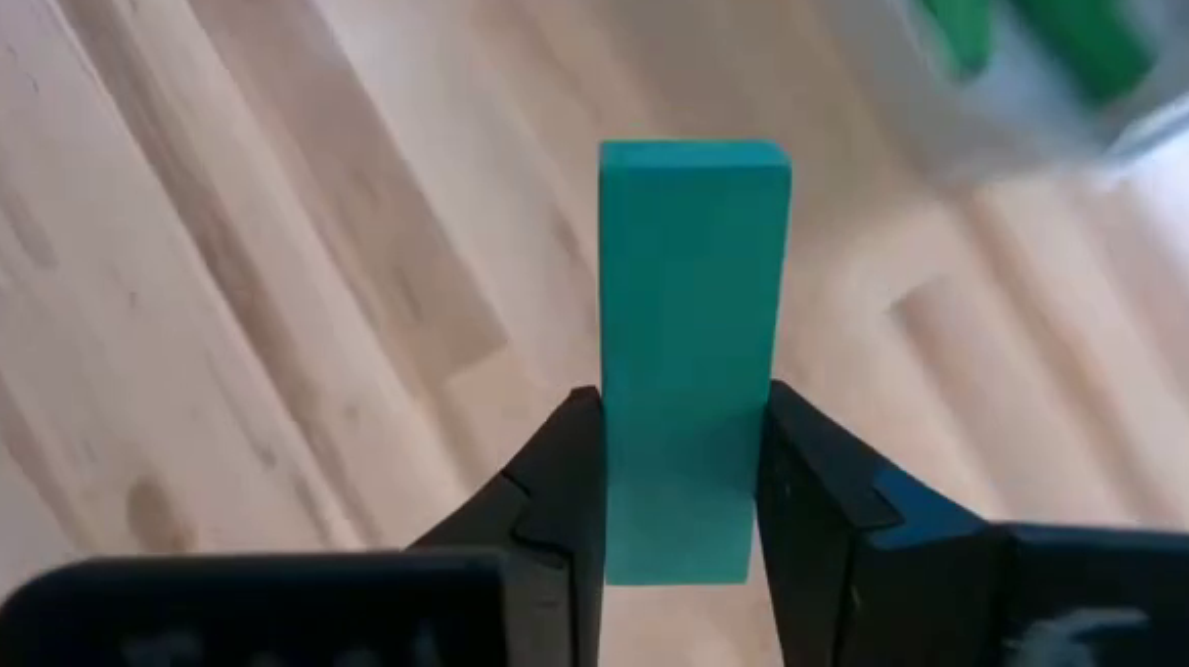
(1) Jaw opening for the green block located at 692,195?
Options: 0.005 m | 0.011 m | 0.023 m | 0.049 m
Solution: 0.023 m
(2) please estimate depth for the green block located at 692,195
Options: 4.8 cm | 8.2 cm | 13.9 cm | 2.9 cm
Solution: 8.2 cm
